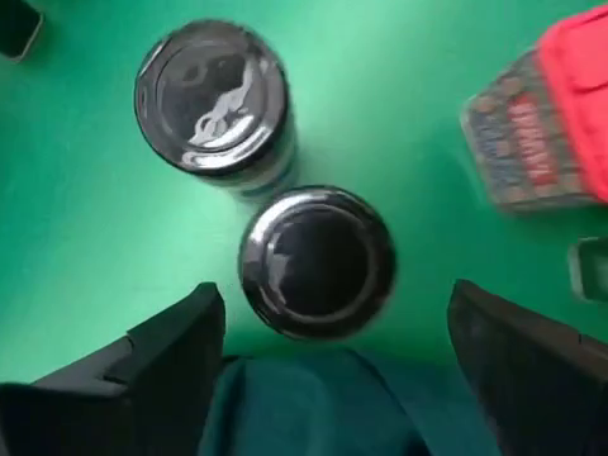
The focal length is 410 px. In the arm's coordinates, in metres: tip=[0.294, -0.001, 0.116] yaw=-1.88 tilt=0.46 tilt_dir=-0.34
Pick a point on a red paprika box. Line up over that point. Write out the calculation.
Red paprika box: pixel (582, 120)
Spot straight below the gripper: (335, 302)
Offset right in the image ~ 0.085 m
Offset up in the image ~ 0.057 m
Image right, in the arm's axes = (cos(yaw), sin(yaw)) = (cos(-1.88), sin(-1.88)) = (-0.304, -0.953)
Image up, in the arm's axes = (-sin(yaw), cos(yaw)) = (0.953, -0.304)
Move = offset right * image right + offset up * image up = 0.085 * (-0.304, -0.953) + 0.057 * (0.953, -0.304) = (0.028, -0.098) m
New position = tip + move = (0.294, -0.001) + (0.028, -0.098) = (0.322, -0.099) m
Length of the move = sqrt(0.028**2 + (-0.098)**2) = 0.102 m
Lined up before the move (within 0.02 m)? 0.102 >= 0.02, so no
